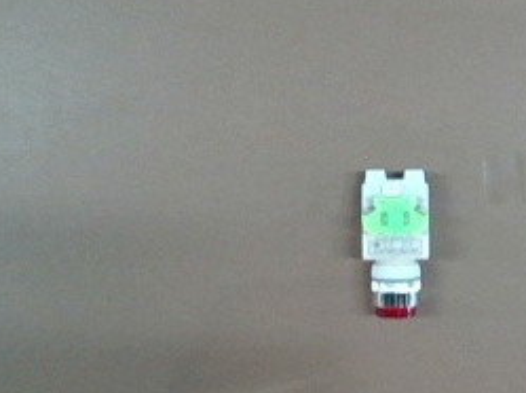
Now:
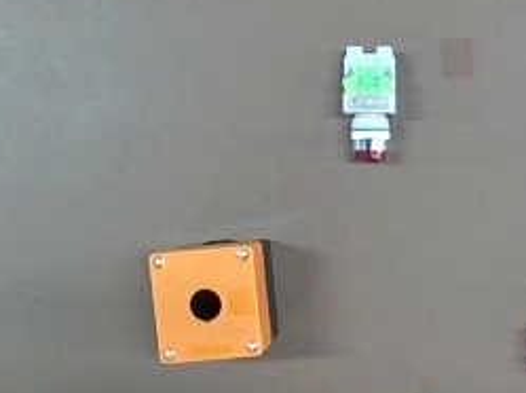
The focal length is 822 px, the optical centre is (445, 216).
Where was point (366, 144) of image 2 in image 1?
[392, 300]
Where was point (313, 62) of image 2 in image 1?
[320, 186]
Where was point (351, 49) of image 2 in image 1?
[371, 174]
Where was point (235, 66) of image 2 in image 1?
[217, 192]
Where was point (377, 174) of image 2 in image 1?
[403, 328]
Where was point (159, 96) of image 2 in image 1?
[116, 232]
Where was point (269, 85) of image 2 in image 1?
[262, 217]
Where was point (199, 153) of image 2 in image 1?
[171, 305]
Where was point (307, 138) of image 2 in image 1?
[312, 284]
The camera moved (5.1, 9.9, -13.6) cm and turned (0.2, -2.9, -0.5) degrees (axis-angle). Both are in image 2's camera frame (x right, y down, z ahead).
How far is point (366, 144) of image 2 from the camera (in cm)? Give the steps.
Match in image 1: (392, 300)
Lens distortion: small
With the camera's turn undone = (392, 300) rotated by (-0.2, 2.9, 0.5) degrees = (433, 302)
Disparity in y = 302 - 144 = 158 px
Pixels from centre = 302 - 216 = 86 px
Depth = (focal length * move down - pixels from centre * move ahead) / disparity = (822 * 9.9 - 86 * (-13.6)) / 158 = (8137.8 - (-1169.6)) / 158 = 9307.4 / 158 = 58.9 cm
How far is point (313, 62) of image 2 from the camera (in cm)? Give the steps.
Match in image 1: (320, 186)
Lens distortion: small
With the camera's turn undone = (320, 186) rotated by (-0.2, 2.9, 0.5) degrees = (363, 188)
Disparity in y = 188 - 62 = 126 px
Pixels from centre = 188 - 216 = -28 px
Depth = (focal length * move down - pixels from centre * move ahead) / disparity = (822 * 9.9 - (-28) * (-13.6)) / 126 = (8137.8 - 380.8) / 126 = 7757 / 126 = 61.6 cm
